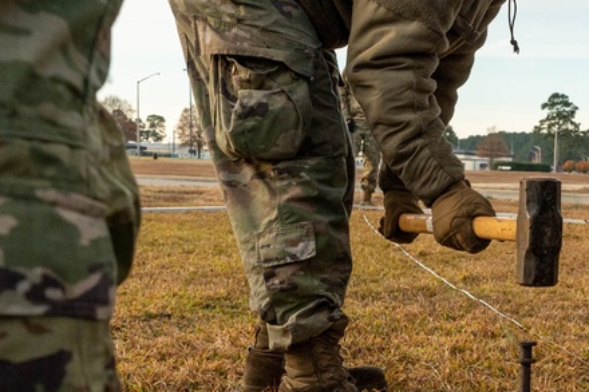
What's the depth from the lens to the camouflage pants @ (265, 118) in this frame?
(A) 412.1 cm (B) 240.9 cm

B

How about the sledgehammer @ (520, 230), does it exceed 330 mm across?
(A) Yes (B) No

B

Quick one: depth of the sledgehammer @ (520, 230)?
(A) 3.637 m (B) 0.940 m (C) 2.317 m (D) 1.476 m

C

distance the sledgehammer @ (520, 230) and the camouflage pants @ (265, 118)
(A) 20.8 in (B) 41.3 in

A

